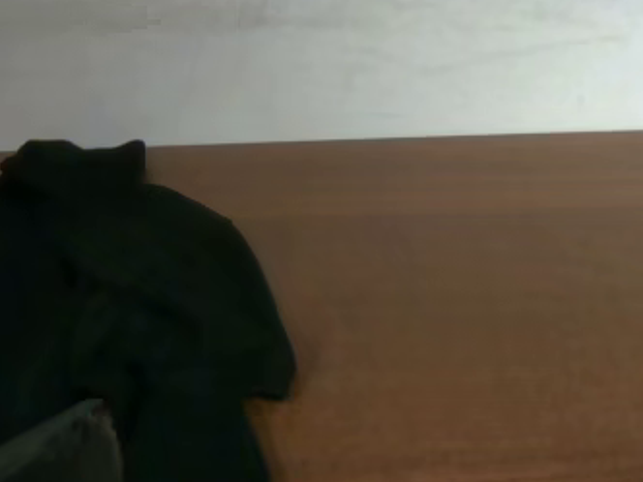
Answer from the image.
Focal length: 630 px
Query: I need the actual distance from the surface at column 492, row 266 to the surface at column 272, row 132, not the on-screen one. Measure in inches. A rough figure will do.
Result: Approximately 12 in
Query: Is the surface at column 169, row 411 nearer the camera than the surface at column 543, row 180, or is it the reverse?
Result: The surface at column 169, row 411
Query: From where this photo was taken, how far away is the surface at column 165, row 254 (inches)? A rough figure will do.
Result: Approximately 17 in
Query: What's the camera depth reading for the surface at column 272, row 132 (inches)? A rough figure will do.
Result: Approximately 25 in
Query: From the camera, how far is the surface at column 492, row 266 (inches)? A rough figure will do.
Result: Approximately 17 in
Query: Camera distance of the surface at column 630, row 153 (inches)? A rough figure will do.
Result: Approximately 21 in
Query: Where along the depth axis is the surface at column 475, row 403, counting from the camera (inches)? A rough figure will do.
Result: Approximately 13 in
